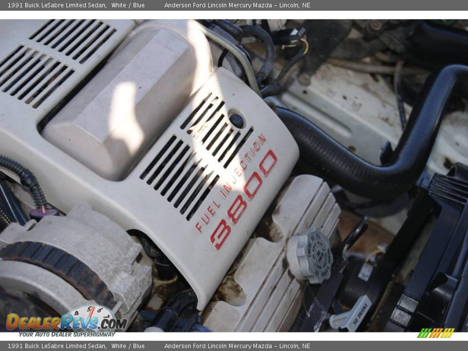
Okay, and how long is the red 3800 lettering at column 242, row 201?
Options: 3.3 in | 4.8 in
4.8 in

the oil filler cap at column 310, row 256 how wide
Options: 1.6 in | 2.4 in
2.4 in

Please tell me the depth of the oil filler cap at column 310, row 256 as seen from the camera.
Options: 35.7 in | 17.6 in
35.7 in

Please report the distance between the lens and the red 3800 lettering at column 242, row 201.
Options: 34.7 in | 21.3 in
34.7 in

